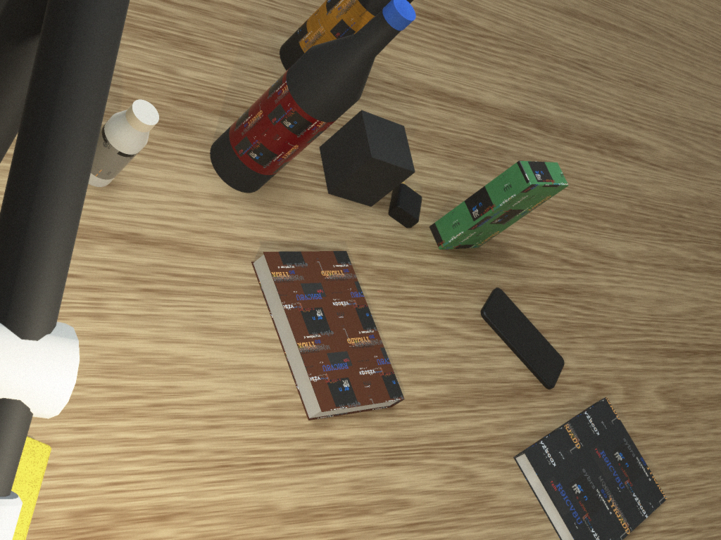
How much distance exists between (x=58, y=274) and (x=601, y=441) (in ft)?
3.38

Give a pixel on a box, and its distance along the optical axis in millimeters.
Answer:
[498, 204], 1416 millimeters

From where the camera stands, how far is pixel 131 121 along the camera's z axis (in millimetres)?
1082

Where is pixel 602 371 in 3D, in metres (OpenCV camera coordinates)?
(0.350, 0.147, 1.604)

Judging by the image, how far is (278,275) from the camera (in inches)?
48.12

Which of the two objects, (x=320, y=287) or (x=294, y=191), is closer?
(x=320, y=287)

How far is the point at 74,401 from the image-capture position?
100.4 centimetres

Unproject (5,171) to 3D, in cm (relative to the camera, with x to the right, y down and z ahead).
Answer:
(-34.6, -9.6, 107.9)

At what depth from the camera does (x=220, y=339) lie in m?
1.15

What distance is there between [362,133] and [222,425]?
0.44 metres

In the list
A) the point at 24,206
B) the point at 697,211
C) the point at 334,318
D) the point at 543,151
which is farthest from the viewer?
the point at 697,211

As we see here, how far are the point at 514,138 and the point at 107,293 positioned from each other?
874 mm

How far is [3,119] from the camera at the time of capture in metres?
0.67

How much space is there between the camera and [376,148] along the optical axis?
1349mm

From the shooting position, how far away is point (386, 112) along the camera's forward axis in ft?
5.13

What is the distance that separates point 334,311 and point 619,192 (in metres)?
0.84

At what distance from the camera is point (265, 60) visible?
144.0cm

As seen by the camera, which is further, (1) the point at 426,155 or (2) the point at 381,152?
(1) the point at 426,155
